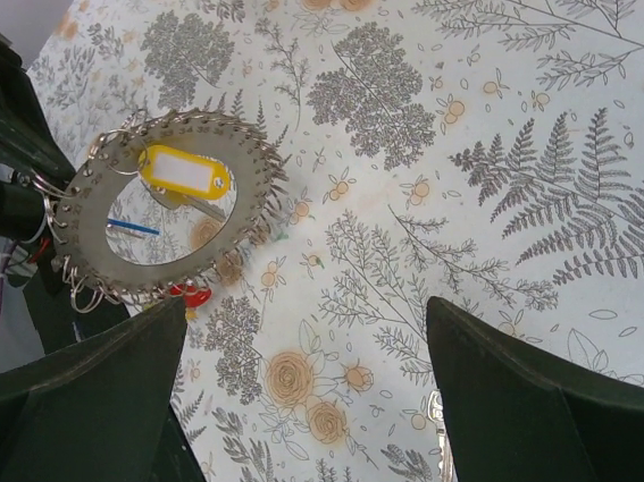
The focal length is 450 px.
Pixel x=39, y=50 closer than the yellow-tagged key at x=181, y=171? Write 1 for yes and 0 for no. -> 0
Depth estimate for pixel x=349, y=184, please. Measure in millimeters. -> 333 mm
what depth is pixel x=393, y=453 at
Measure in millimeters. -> 276 mm
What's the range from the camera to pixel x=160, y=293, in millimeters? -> 290 mm
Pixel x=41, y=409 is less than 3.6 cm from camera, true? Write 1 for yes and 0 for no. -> 0
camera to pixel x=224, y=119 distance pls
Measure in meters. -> 0.247 m
